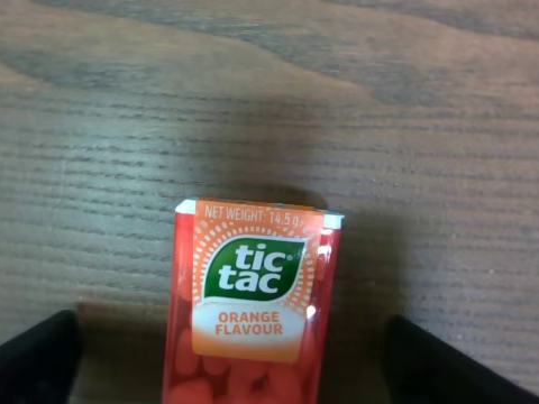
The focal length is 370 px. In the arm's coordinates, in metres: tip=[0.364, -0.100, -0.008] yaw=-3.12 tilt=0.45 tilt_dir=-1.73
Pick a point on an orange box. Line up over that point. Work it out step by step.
Orange box: pixel (254, 303)
Spot straight below the gripper: (224, 337)
Gap right in the image ≈ 0.006 m
Gap up in the image ≈ 0.014 m
Image right, in the arm's axes = (cos(yaw), sin(yaw)) = (cos(-3.12), sin(-3.12)) = (-1.000, -0.022)
Image up, in the arm's axes = (-sin(yaw), cos(yaw)) = (0.022, -1.000)
Move = gap right × image right + gap up × image up = 0.006 × (-1.000, -0.022) + 0.014 × (0.022, -1.000) = (-0.006, -0.014) m
Target = tip + move = (0.364, -0.100) + (-0.006, -0.014) = (0.358, -0.114) m
Distance to move = √((-0.006)² + (-0.014)²) = 0.015 m
Lined up to begin with (within 0.02 m)? 0.015 < 0.02, so yes
